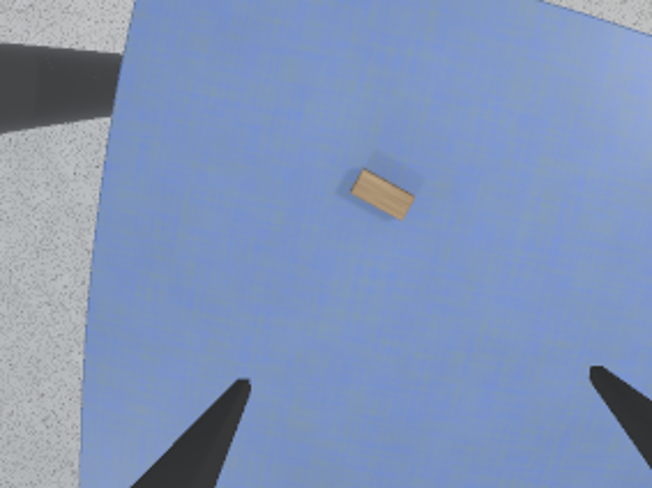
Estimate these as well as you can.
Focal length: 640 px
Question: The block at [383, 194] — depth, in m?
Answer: 0.437 m

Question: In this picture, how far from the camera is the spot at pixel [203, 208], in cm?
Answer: 46.1 cm

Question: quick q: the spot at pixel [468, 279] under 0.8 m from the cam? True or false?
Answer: true

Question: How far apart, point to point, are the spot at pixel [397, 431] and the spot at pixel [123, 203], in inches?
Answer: 10.8 in

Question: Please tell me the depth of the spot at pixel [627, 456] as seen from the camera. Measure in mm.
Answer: 492 mm

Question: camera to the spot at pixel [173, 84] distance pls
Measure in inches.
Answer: 17.3 in

